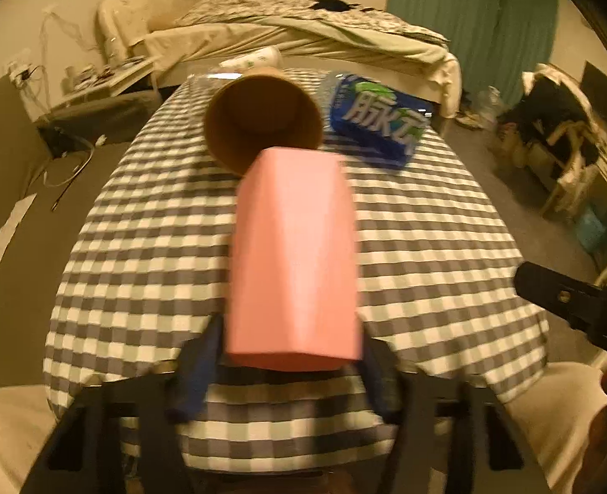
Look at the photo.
1. How much distance separates the camera from the blue bottle at (378, 120), in inches? Answer in a sentence.
The depth is 8.1 inches.
2. How far into the scene is the checked tablecloth at (440, 238), counting from the camera, in inches? Tell me briefly.
About 7.0 inches.
3. how far away is the surface at (455, 368) from the checked tablecloth at (440, 238)
(Unit: inches) Tell me briefly.
Around 3.9 inches.
4. Do you think the brown paper cup at (263, 120) or the bed at (294, 38) is closer to the camera? Tell me briefly.
Should be the brown paper cup.
5. Estimate how far from the lens the pink faceted cup at (294, 255) is. (Unit: inches) Tell me briefly.
3.6 inches or so.
6. Pick the farther one: the surface at (112, 364) or the surface at (433, 58). Answer in a sentence.
I think the surface at (433, 58).
7. depth from camera for the surface at (408, 122)
(Unit: inches) Answer in a sentence.
The camera is 7.6 inches from the surface at (408, 122).
